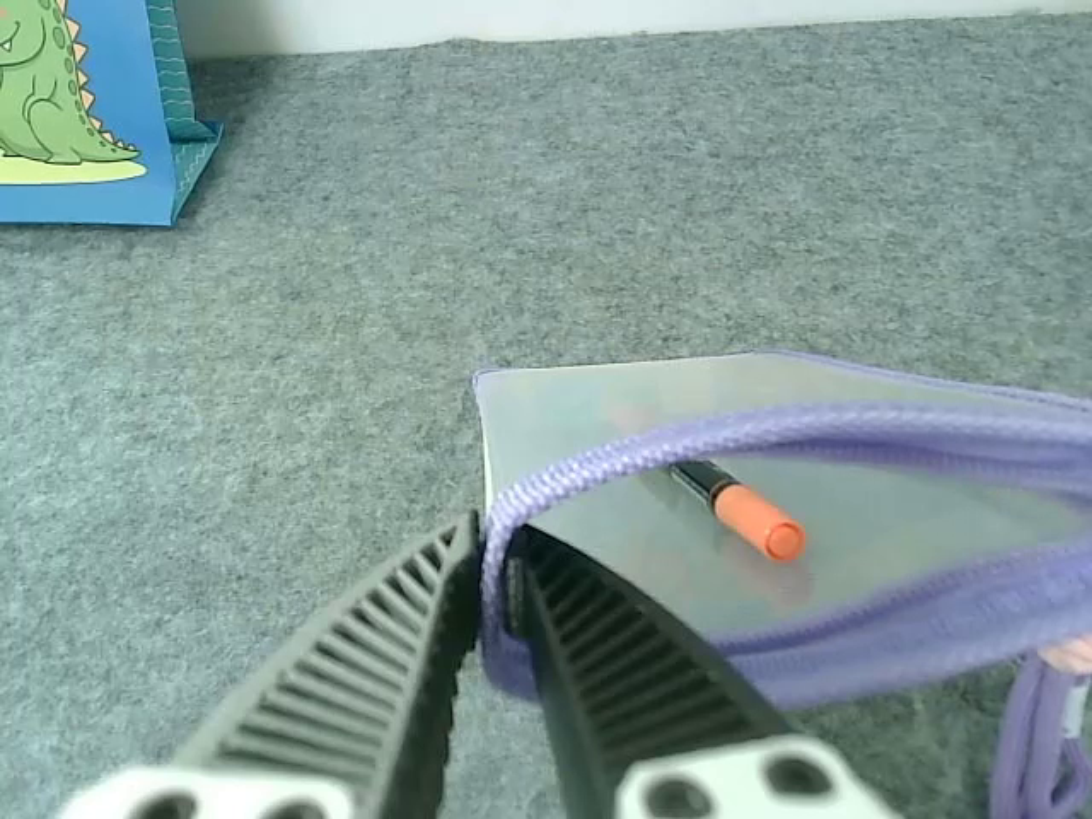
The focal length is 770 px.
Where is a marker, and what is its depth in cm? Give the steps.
Location: (734, 502)
Opposite edges: (724, 524), (750, 490)
Size in pixels = sqrt((750 - 724)^2 + (524 - 490)^2) = 43 px
Physical size: about 1.5 cm
Depth = focal length * physical size / size in pixels = 770 * 1.5 / 43 = 26.9 cm
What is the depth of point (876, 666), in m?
0.13
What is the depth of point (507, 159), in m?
0.41
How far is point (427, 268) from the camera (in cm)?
37.0
